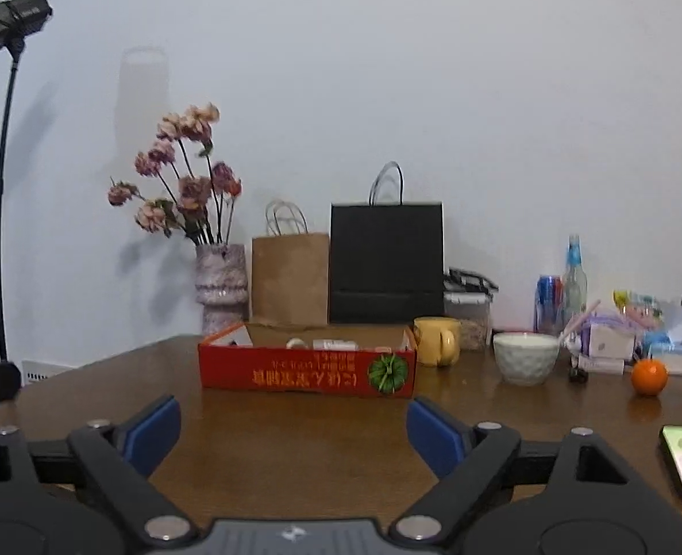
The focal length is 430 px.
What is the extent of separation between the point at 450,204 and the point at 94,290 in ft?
3.573

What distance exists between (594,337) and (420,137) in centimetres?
62.4

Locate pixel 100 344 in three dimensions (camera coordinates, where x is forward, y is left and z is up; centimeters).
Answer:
(121.0, 77.0, -21.1)

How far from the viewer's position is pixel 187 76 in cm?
112.4

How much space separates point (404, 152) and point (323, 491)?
0.870m

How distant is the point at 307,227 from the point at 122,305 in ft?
2.059

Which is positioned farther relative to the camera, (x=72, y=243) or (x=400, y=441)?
(x=72, y=243)

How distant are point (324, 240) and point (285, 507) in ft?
2.483

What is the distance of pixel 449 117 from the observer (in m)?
1.008

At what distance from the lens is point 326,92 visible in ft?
3.468

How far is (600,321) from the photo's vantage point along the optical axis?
722mm

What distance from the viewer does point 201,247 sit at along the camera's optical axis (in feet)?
3.283

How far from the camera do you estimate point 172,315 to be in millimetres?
1160

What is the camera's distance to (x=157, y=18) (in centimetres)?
113.7

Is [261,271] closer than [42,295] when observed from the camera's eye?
Yes

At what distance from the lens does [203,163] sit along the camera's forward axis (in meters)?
1.116

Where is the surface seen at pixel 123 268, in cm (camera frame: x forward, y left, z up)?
(118.2, 65.7, 3.2)

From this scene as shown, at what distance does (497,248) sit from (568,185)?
0.258m

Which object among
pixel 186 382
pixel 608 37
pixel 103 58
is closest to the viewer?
pixel 186 382

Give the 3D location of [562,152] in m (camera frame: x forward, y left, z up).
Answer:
(0.960, -0.573, 0.323)

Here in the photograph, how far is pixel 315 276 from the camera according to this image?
1.009 metres

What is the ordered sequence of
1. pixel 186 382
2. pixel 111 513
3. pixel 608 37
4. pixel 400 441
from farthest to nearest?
pixel 608 37 → pixel 186 382 → pixel 400 441 → pixel 111 513

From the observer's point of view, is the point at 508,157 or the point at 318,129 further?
the point at 318,129
